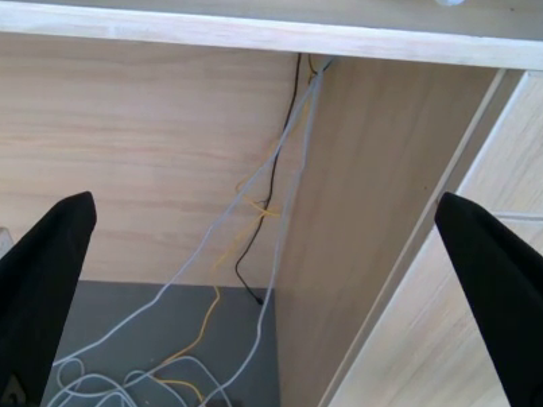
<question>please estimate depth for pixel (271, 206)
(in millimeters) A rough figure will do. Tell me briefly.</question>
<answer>1106 mm, roughly.</answer>
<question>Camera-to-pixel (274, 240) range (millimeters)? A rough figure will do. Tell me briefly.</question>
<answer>About 1193 mm.</answer>
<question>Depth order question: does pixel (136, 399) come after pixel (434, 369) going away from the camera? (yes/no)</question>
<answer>Yes.</answer>
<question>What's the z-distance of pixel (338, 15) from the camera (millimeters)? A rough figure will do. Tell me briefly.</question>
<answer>That's 269 mm.</answer>
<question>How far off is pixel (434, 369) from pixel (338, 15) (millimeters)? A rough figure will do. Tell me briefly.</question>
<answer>Approximately 500 mm.</answer>
